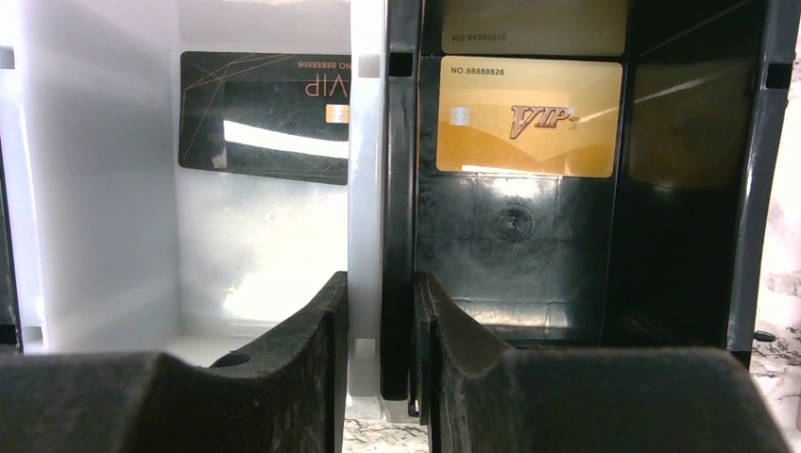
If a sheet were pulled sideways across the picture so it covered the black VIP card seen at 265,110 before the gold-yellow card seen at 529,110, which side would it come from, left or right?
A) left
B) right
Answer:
A) left
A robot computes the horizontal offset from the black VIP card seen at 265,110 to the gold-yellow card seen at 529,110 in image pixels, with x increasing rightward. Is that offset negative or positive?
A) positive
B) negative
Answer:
A) positive
